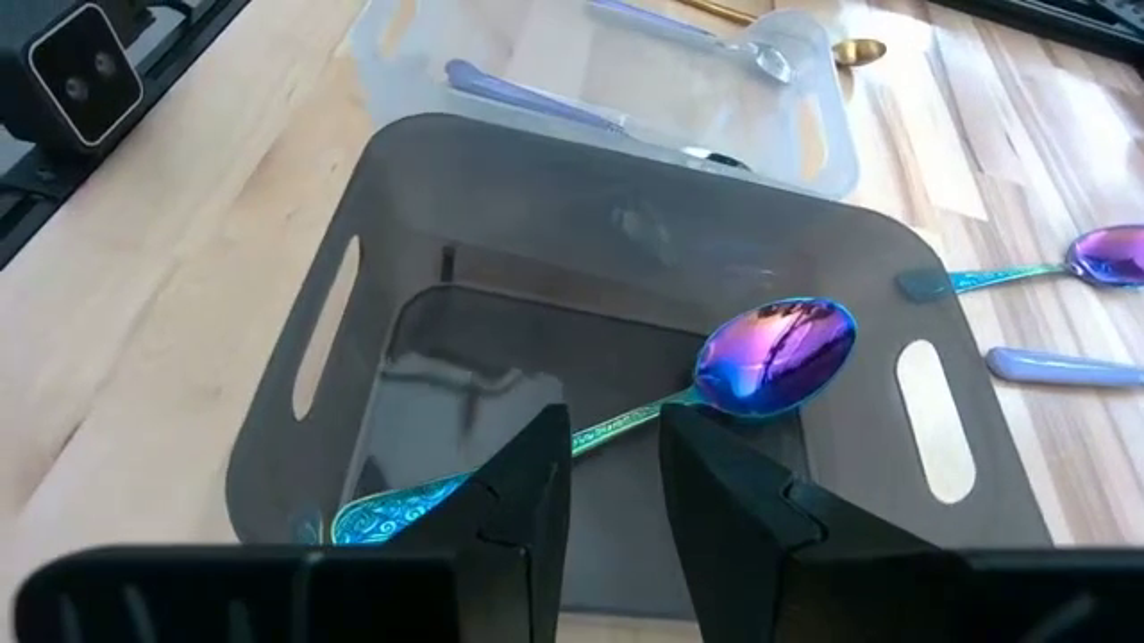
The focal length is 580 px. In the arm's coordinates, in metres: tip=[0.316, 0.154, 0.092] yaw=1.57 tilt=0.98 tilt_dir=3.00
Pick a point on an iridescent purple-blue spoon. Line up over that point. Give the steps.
Iridescent purple-blue spoon: pixel (771, 354)
Where the gripper would land: (533, 558)
Error right in the picture ≈ 0.080 m
Error up in the picture ≈ 0.068 m
Picture right, in the arm's axes = (cos(yaw), sin(yaw)) = (cos(1.57), sin(1.57)) = (0.001, 1.000)
Picture up, in the arm's axes = (-sin(yaw), cos(yaw)) = (-1.000, 0.001)
Move = error right × picture right + error up × picture up = 0.080 × (0.001, 1.000) + 0.068 × (-1.000, 0.001) = (-0.068, 0.080) m
Target = tip + move = (0.316, 0.154) + (-0.068, 0.080) = (0.248, 0.234) m
Length of the move = √((-0.068)² + 0.080²) = 0.105 m
Lined up before the move (within 0.02 m)? 0.105 ≥ 0.02, so no
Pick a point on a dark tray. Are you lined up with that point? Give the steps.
Dark tray: pixel (358, 306)
Where the gripper would land: (533, 558)
Error right in the picture ≈ -0.066 m
Error up in the picture ≈ 0.064 m
Picture right, in the arm's axes = (cos(yaw), sin(yaw)) = (cos(1.57), sin(1.57)) = (0.001, 1.000)
Picture up, in the arm's axes = (-sin(yaw), cos(yaw)) = (-1.000, 0.001)
Move = error right × picture right + error up × picture up = -0.066 × (0.001, 1.000) + 0.064 × (-1.000, 0.001) = (-0.064, -0.066) m
Target = tip + move = (0.316, 0.154) + (-0.064, -0.066) = (0.252, 0.088) m
Length of the move = √((-0.064)² + (-0.066)²) = 0.092 m
Lined up (within 0.02 m)? 0.092 ≥ 0.02, so no
